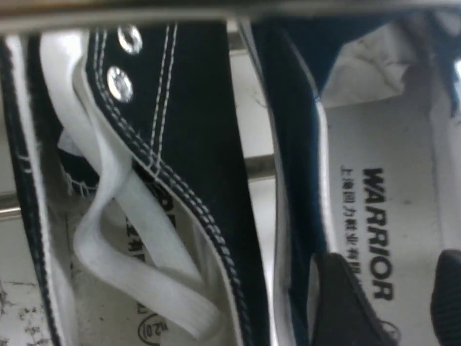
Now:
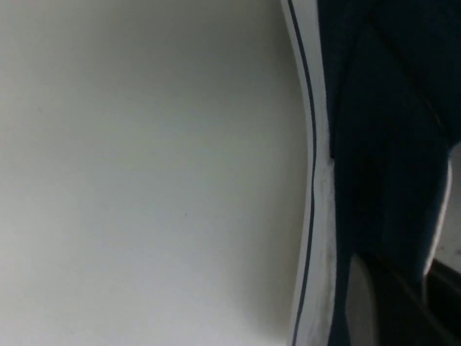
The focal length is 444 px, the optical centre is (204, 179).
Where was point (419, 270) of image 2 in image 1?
on the gripper
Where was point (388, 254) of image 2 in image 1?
on the gripper
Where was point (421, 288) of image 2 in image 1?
on the gripper
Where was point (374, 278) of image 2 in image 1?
on the gripper
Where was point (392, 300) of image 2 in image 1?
on the gripper
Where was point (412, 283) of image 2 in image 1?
on the gripper
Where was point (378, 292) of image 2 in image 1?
on the gripper
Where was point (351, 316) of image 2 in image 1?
on the gripper
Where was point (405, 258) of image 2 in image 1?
on the gripper
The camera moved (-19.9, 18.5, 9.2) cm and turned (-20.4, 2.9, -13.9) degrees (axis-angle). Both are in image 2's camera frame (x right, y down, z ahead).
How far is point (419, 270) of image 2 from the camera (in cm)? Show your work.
Match in image 1: it moves with the camera, so can't triangulate
Depth ≈ 10.6 cm
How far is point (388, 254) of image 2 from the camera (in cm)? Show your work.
Match in image 1: it moves with the camera, so can't triangulate
Depth ≈ 12.8 cm
